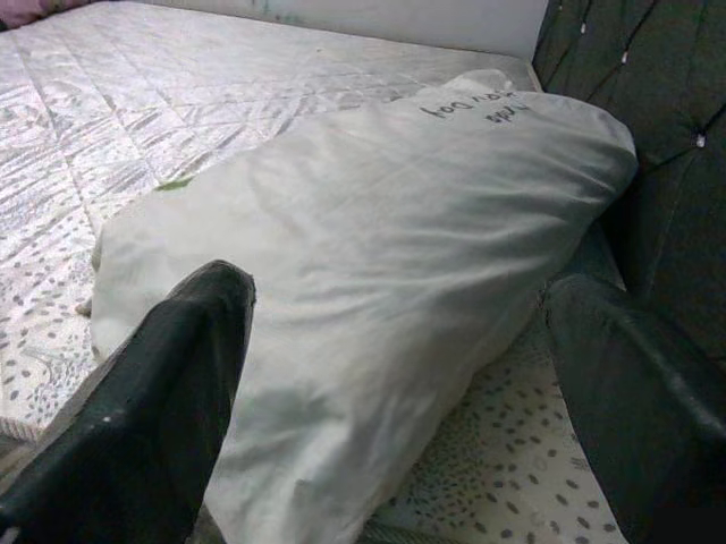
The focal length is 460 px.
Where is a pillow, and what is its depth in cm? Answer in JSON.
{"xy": [402, 229], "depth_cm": 32.4}
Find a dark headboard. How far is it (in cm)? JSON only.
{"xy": [643, 59], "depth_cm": 57.7}
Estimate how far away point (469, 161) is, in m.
0.394
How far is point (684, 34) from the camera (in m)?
0.496
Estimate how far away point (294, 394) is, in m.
0.255
